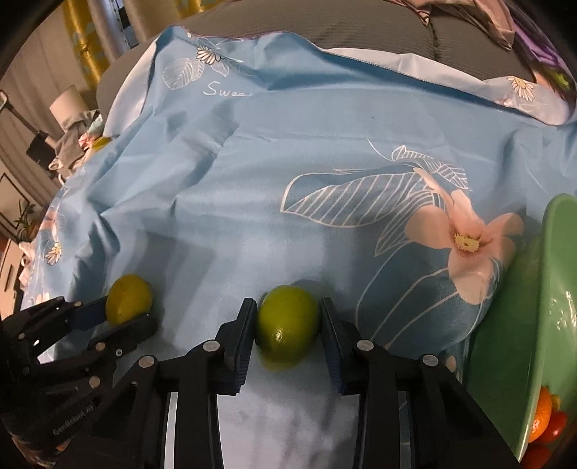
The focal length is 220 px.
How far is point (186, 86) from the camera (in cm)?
28.7
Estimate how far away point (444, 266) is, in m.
0.09
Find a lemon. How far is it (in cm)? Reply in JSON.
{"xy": [128, 297], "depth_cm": 12.1}
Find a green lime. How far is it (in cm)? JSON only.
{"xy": [287, 326], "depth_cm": 9.7}
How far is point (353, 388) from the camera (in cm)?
6.5
